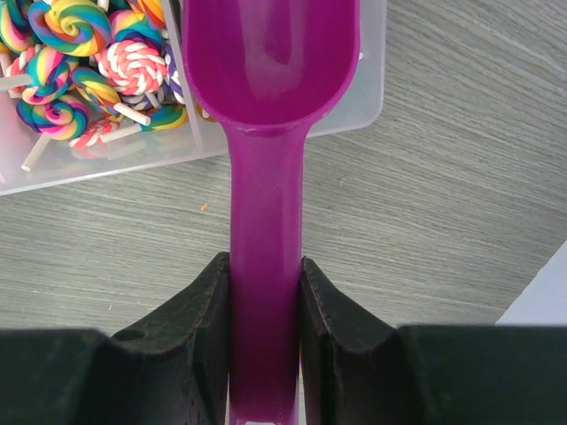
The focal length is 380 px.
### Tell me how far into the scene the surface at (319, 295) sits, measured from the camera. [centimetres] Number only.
9.9

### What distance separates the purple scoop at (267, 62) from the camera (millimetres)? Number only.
116

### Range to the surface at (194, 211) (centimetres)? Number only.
21.9

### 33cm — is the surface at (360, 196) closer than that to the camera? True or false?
True.

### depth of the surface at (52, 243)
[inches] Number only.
8.1

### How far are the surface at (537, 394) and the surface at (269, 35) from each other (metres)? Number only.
0.111

